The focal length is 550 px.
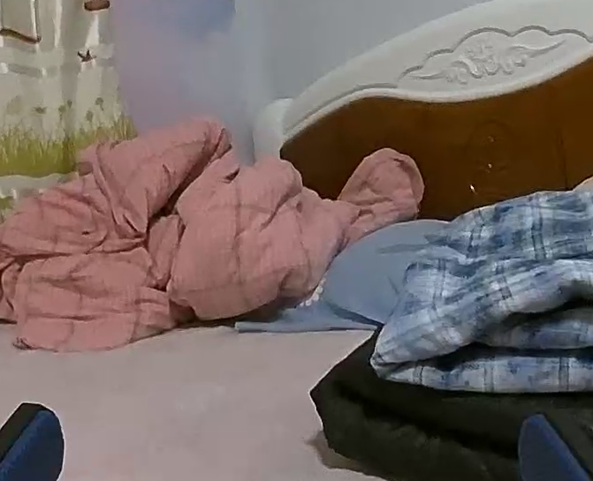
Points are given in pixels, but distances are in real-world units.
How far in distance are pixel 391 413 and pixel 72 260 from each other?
75.1 cm

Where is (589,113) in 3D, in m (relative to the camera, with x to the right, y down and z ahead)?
(0.508, -0.222, 0.828)

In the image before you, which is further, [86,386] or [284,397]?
[86,386]

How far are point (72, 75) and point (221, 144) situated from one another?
0.486 meters

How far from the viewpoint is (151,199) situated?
0.923 meters

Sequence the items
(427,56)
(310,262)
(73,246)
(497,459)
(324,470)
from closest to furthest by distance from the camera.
1. (497,459)
2. (324,470)
3. (310,262)
4. (73,246)
5. (427,56)

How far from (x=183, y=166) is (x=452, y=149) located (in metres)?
0.529

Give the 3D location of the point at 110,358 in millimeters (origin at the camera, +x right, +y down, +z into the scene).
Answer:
(-263, 166, 725)

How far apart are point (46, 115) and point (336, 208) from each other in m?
0.715

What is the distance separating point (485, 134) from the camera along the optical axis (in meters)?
0.999

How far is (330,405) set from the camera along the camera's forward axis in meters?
0.364

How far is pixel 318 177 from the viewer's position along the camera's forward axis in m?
1.355

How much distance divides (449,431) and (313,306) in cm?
51.0

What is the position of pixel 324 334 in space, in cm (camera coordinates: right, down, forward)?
(4.0, 13.1, 75.6)

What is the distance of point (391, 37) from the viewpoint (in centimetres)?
121.3

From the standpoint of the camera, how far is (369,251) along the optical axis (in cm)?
81.0

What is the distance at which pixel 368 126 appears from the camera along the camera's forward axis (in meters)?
1.228

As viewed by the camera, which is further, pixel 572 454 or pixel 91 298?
pixel 91 298

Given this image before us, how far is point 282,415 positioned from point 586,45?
806 mm

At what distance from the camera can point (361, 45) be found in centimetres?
128.5

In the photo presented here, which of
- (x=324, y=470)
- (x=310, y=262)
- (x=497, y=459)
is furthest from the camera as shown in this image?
(x=310, y=262)

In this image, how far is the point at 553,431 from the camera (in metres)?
0.096
